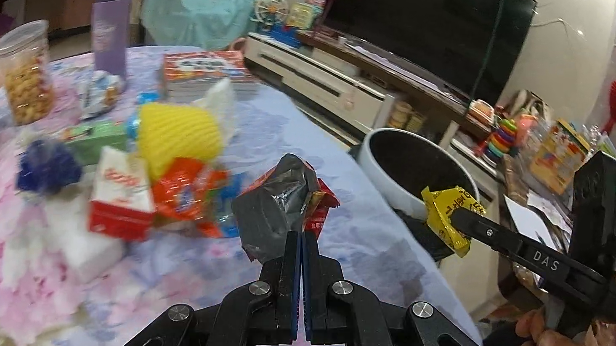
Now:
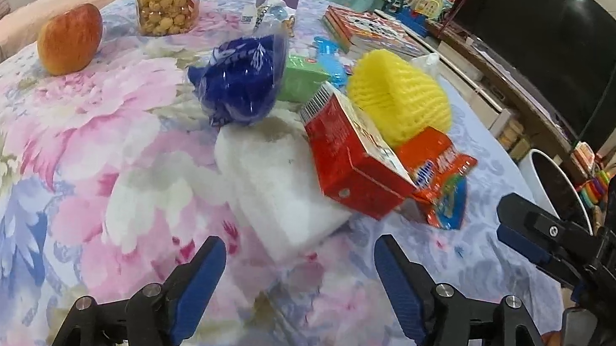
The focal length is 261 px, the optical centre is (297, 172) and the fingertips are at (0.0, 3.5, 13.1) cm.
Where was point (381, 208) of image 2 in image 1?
[136, 233]
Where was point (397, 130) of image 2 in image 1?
[155, 168]
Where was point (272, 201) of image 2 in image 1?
[65, 242]
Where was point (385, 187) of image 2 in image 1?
[124, 218]
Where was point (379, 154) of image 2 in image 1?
[127, 193]
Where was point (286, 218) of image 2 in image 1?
[71, 252]
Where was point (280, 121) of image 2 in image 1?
[75, 186]
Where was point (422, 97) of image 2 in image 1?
[172, 133]
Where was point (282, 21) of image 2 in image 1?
[105, 91]
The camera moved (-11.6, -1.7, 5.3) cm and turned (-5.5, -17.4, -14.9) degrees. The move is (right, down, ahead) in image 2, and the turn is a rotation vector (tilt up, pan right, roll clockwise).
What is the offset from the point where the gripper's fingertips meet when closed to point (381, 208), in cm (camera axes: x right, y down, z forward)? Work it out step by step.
Match in image 1: (136, 233)
Lens distortion: too large to triangulate
Depth ≈ 13.6 cm
Right of the camera ≈ 4.6 cm
Down from the camera ≈ 2.0 cm
From the fingertips = (right, down, depth) - fingertips = (4.6, 2.0, 13.6) - (0.0, 3.5, 13.1) = (4.6, -1.5, 0.5) cm
Between the fingers? maybe
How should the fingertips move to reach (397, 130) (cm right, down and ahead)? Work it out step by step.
Match in image 1: (155, 168)
Lens distortion: too large to triangulate
Depth ≈ 16.4 cm
Right of the camera ≈ 6.7 cm
Down from the camera ≈ -2.8 cm
From the fingertips = (right, down, depth) - fingertips = (6.7, -2.8, 16.4) - (0.0, 3.5, 13.1) = (6.7, -6.3, 3.3) cm
Between the fingers? no
